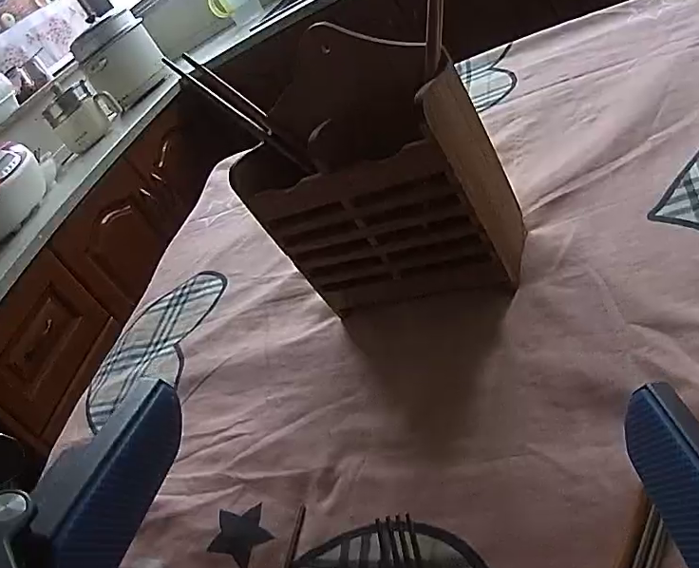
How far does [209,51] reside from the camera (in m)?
1.739

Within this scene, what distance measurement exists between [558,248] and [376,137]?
0.138 m

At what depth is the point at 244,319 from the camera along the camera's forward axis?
50.4 centimetres

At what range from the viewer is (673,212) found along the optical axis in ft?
1.052

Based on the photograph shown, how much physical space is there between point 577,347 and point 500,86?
36.2 cm

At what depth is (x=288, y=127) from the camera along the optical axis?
39.9 cm

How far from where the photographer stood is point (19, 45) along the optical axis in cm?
192.0

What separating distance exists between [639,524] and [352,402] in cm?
19.8

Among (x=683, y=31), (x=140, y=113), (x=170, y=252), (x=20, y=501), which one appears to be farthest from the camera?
(x=140, y=113)

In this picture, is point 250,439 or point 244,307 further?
point 244,307

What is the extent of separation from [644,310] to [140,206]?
4.556 ft

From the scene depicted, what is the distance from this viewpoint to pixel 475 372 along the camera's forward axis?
326 mm

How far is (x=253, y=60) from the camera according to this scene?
1558 millimetres

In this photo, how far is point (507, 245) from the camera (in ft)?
1.173

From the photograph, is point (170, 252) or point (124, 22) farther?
point (124, 22)

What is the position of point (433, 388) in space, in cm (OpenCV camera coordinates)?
(4.8, 6.1, 33.5)

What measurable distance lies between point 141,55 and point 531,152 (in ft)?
5.475

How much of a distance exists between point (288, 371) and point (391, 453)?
12.8 centimetres

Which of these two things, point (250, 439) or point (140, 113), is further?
point (140, 113)

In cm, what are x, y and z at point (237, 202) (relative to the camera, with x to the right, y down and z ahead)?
(-14.0, -10.0, 72.0)

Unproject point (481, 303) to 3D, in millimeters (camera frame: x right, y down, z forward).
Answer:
(83, 13, 365)

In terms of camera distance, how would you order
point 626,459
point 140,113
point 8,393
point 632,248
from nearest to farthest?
point 626,459 → point 632,248 → point 8,393 → point 140,113

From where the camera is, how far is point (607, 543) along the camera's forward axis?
0.700 ft
